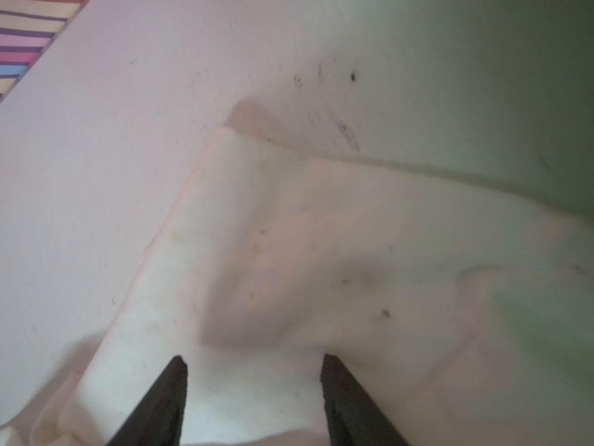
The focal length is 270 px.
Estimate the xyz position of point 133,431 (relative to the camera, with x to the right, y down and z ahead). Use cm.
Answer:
(-3.9, 4.6, 5.7)

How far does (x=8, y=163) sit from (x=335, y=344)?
0.25m

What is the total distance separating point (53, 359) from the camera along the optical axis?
0.14 m

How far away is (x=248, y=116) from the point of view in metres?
0.12

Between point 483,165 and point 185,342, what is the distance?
130 millimetres

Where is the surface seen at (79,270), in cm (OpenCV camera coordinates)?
(-13.0, 2.7, 13.8)

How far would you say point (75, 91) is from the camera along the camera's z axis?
14.9 cm

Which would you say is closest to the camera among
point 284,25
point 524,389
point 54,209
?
point 524,389

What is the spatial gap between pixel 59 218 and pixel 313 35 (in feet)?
0.58

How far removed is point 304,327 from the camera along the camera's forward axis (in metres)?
0.10

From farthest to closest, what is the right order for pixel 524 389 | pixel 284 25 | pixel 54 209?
pixel 54 209
pixel 284 25
pixel 524 389

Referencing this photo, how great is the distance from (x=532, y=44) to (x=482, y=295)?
2.85 inches

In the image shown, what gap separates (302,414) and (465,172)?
3.86 inches

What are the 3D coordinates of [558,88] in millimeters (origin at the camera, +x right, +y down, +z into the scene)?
(74, -37, 91)

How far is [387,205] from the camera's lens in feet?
0.33

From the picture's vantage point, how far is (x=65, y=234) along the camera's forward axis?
0.14 metres

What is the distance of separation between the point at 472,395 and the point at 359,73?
0.350 feet

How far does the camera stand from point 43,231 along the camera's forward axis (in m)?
0.15

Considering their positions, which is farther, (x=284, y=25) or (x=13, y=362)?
(x=13, y=362)

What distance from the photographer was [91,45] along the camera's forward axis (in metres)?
0.15

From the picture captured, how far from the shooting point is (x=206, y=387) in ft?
0.36

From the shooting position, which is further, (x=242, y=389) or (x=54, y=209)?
(x=54, y=209)

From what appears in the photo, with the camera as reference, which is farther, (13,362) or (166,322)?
(13,362)
